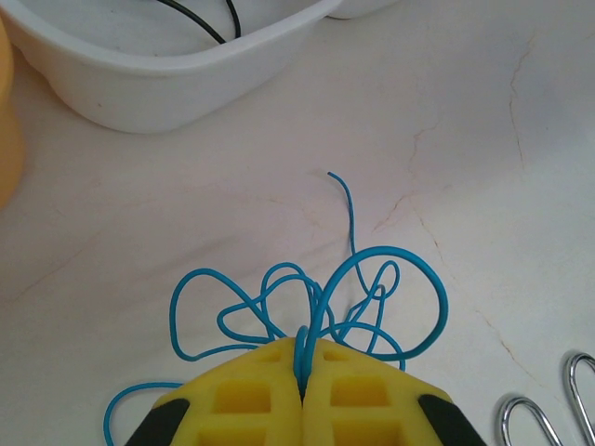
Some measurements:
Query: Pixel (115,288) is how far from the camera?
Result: 15.3cm from the camera.
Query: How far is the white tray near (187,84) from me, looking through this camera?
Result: I'd say 13.8cm.
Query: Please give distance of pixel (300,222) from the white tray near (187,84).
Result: Roughly 8.9cm.
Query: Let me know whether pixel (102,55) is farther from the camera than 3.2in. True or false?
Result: True.
